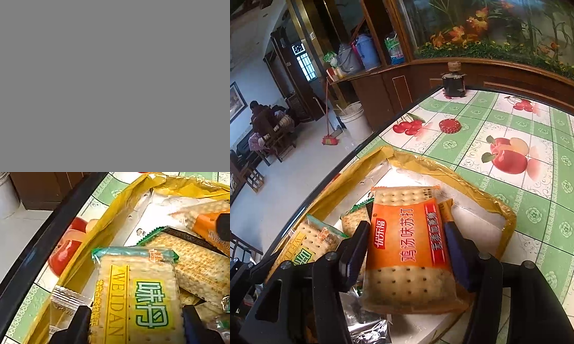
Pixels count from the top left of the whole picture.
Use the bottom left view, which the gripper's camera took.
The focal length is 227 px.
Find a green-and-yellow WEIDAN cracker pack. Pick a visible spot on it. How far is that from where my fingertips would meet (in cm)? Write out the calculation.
Where the fingertips would meet: pixel (135, 311), depth ≈ 13.1 cm
Green-and-yellow WEIDAN cracker pack: pixel (137, 316), depth ≈ 10.9 cm
Ahead = object depth - fingertip depth = 10.9 - 13.1 = -2.2 cm
Right of the fingertips ≈ 0.1 cm
Down from the fingertips ≈ -0.3 cm
Straight-line distance = √(ahead² + right² + down²) = √((-2.2)² + 0.1² + (-0.3)²) = 2.2 cm
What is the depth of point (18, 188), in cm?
147.6
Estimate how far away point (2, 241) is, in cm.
143.1
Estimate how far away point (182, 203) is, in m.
0.253
